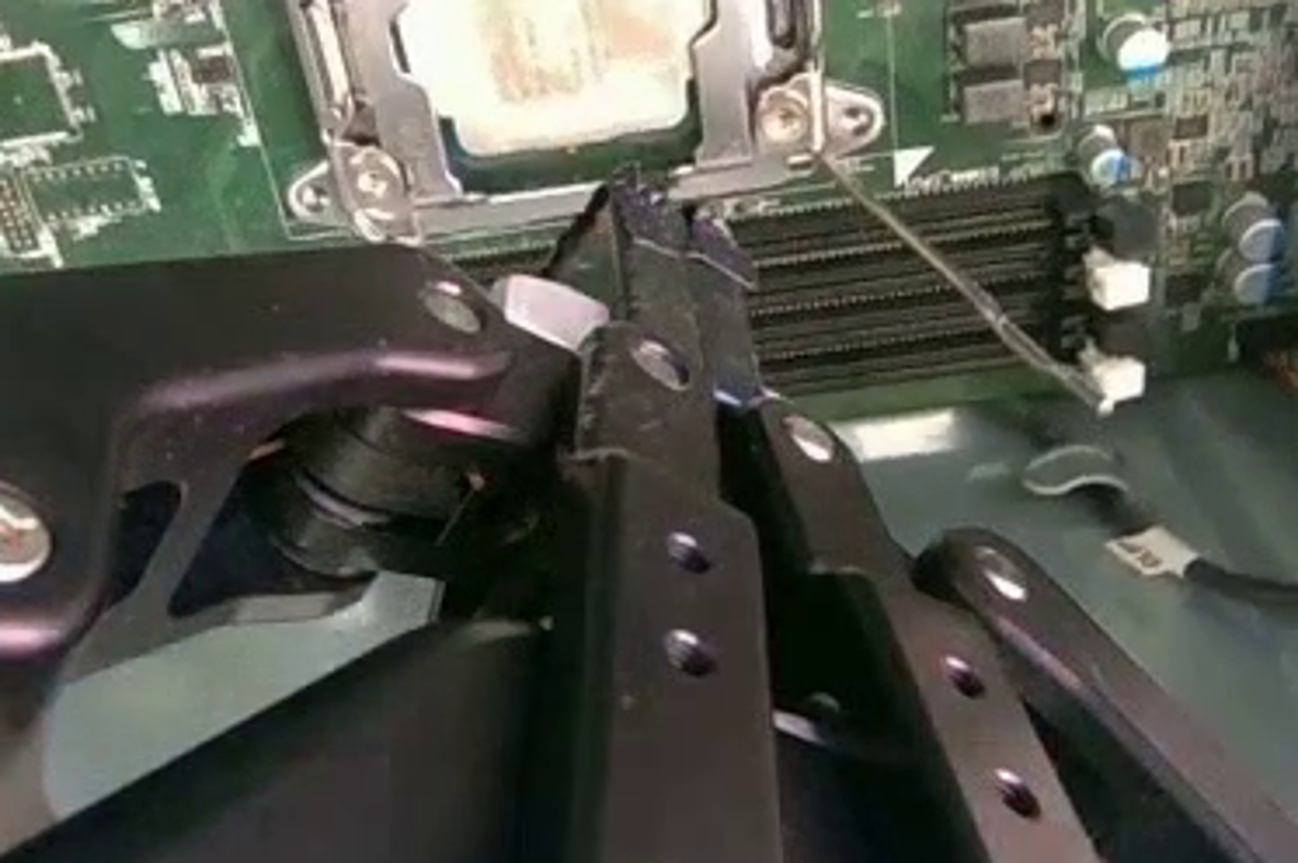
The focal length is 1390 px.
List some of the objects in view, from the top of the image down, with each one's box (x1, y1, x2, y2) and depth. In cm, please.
- silver cylindrical capacitor: [1100, 14, 1173, 77], 21.6 cm
- silver cylindrical capacitor: [1072, 125, 1138, 191], 22.8 cm
- silver cylindrical capacitor: [1221, 191, 1288, 264], 23.4 cm
- silver cylindrical capacitor: [1218, 254, 1281, 306], 24.0 cm

